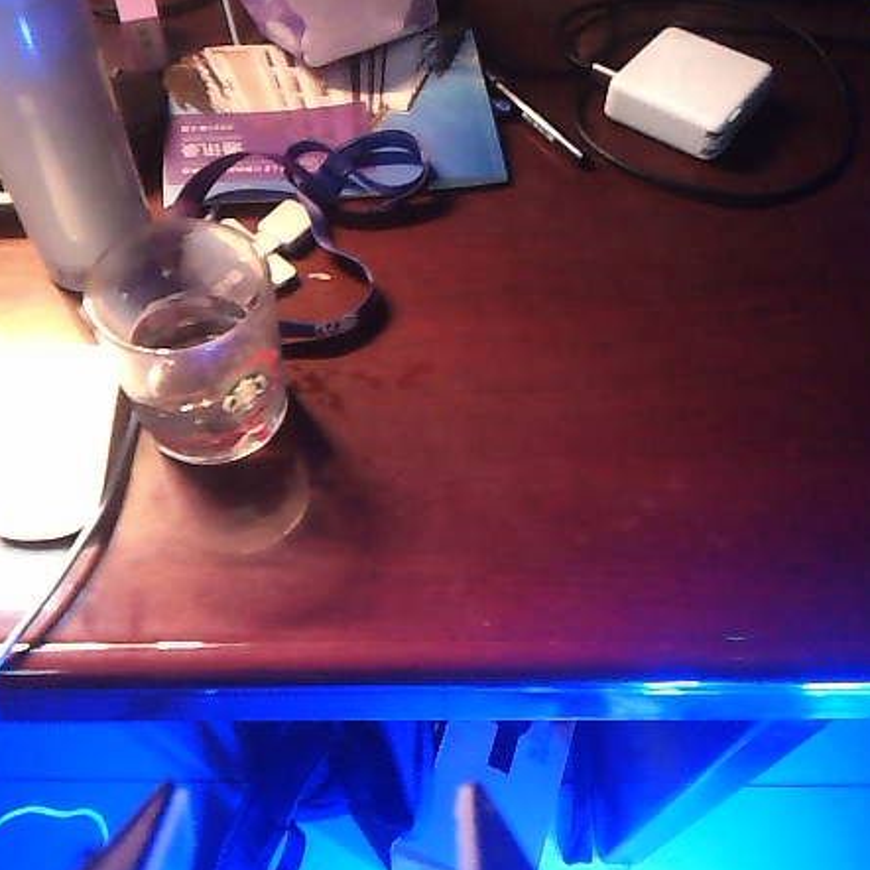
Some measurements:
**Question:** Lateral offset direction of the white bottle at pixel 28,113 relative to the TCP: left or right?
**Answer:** Confirmed: left.

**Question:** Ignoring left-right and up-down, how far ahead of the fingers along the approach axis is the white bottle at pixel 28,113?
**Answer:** The white bottle at pixel 28,113 is 36.0 centimeters ahead.

